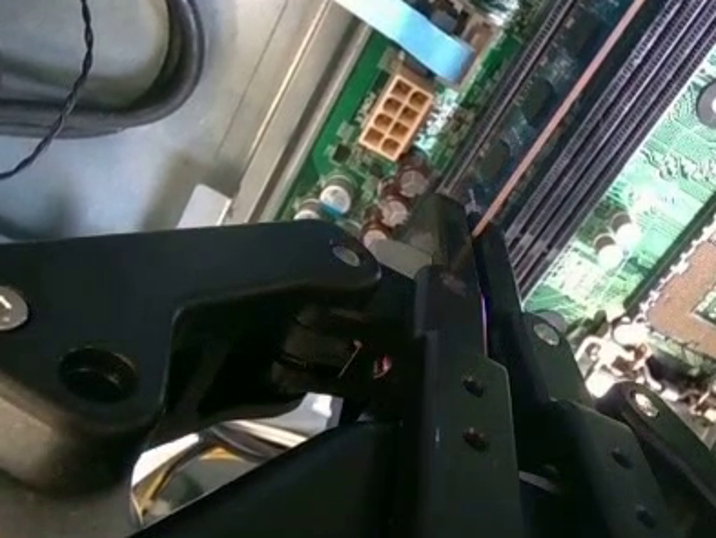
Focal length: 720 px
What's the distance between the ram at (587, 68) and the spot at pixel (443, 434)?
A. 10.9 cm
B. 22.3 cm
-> A.
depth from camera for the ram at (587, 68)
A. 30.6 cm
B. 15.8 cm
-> B.
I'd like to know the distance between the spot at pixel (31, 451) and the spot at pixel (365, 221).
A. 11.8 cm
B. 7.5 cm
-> A.
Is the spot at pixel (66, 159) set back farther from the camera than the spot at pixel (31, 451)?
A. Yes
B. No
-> A.
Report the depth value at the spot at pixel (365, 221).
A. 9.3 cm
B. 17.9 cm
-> B.
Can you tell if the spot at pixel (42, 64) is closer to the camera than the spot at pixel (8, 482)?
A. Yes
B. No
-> B.
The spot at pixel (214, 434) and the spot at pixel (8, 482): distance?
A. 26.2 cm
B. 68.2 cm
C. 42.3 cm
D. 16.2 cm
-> D.
